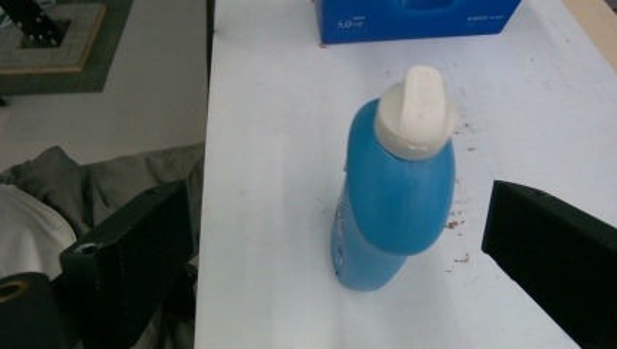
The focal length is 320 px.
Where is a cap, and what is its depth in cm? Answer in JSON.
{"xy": [416, 118], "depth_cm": 12.2}
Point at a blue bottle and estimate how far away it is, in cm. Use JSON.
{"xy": [395, 202], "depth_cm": 13.8}
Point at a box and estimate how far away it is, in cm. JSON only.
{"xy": [354, 21], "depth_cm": 39.3}
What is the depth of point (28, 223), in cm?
35.5
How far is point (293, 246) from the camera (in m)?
0.296
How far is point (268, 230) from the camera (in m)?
0.304
